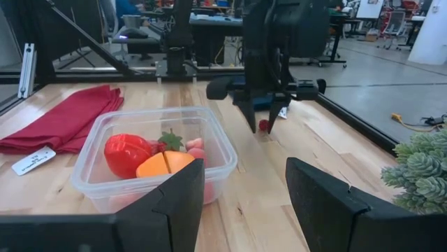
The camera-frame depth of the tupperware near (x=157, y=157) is 29.5 centimetres.
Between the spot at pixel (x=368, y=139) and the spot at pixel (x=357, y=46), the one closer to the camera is the spot at pixel (x=368, y=139).
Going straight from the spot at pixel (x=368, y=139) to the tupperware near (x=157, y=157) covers 40.3 centimetres.
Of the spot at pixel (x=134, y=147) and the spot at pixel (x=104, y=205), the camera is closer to the spot at pixel (x=104, y=205).
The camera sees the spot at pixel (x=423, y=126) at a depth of 234.8 centimetres.
